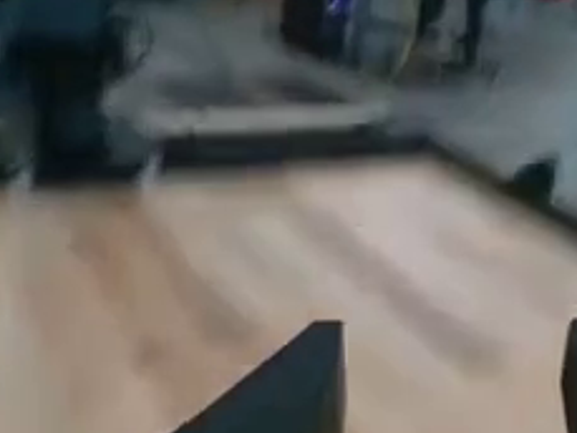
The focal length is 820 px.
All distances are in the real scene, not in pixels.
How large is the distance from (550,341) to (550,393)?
63mm

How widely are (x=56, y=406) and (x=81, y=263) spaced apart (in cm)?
15.4

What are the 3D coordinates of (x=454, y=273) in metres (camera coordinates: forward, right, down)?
(0.599, 0.124, 0.042)

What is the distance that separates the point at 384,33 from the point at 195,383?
3.94m

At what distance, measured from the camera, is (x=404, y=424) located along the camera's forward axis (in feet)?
1.39

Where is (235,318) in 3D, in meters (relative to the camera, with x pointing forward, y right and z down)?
(0.508, -0.030, 0.062)

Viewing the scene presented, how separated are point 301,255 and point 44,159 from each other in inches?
9.51

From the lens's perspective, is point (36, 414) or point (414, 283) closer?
point (36, 414)

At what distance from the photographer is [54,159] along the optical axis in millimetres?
699

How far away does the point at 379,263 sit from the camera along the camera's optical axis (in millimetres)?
600

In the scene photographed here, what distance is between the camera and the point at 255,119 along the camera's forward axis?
2.772 ft

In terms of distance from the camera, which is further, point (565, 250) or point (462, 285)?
point (565, 250)

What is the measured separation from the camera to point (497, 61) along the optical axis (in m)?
4.28

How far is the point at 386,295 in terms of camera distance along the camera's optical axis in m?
0.56

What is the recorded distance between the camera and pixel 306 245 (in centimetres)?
61.5

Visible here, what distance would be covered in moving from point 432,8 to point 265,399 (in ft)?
14.18

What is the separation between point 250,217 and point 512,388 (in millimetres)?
266

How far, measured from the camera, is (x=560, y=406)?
0.45 metres

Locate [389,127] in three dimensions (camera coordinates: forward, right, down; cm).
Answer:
(88.9, 11.1, -9.7)

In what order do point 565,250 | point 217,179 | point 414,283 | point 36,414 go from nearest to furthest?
point 36,414 < point 414,283 < point 565,250 < point 217,179

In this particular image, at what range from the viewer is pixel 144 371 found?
44.9 centimetres

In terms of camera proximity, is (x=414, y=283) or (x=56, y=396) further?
(x=414, y=283)

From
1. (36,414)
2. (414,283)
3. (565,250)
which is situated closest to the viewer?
(36,414)
